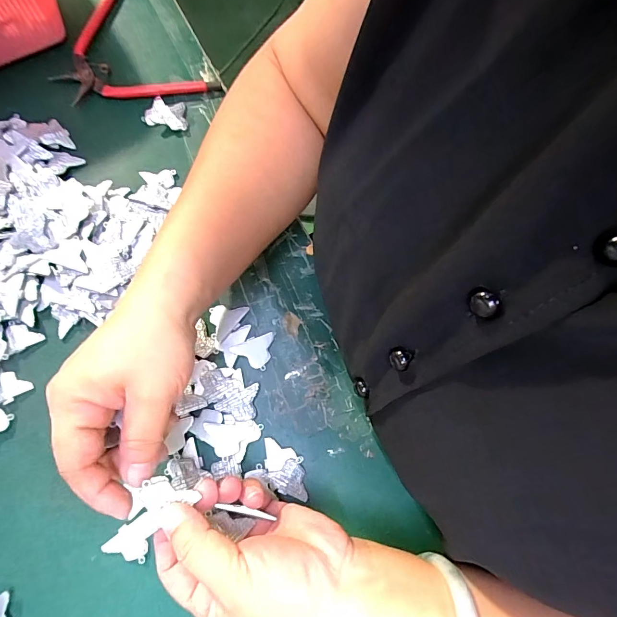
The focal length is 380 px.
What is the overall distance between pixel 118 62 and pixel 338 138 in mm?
282

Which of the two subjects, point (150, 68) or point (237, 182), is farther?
point (150, 68)

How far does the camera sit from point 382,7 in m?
0.17

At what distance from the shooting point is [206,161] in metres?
0.26

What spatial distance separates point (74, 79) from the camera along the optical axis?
1.155 feet

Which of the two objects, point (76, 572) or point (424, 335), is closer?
point (424, 335)

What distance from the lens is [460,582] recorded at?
0.620ft

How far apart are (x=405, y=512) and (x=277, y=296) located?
187 millimetres

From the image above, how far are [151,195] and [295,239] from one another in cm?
12.7

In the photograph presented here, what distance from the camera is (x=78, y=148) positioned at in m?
0.34

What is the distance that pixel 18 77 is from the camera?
0.34 m

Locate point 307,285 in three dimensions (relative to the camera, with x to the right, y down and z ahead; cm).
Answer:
(-0.2, -1.8, 31.5)

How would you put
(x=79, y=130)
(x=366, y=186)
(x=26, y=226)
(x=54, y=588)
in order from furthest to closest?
1. (x=79, y=130)
2. (x=26, y=226)
3. (x=54, y=588)
4. (x=366, y=186)

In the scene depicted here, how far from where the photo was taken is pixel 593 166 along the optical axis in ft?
0.39

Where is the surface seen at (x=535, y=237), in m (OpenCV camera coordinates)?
(0.074, -0.022, 0.128)

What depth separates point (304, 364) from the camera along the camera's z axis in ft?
0.96

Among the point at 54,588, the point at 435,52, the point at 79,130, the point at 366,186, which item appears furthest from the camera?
the point at 79,130

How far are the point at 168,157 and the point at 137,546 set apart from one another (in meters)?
0.31

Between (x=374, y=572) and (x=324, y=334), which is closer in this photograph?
(x=374, y=572)

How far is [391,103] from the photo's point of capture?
0.18m

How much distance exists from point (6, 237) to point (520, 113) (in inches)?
13.94

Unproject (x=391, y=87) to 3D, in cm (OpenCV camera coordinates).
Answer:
(3.6, -9.7, 17.7)

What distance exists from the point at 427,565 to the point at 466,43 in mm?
246
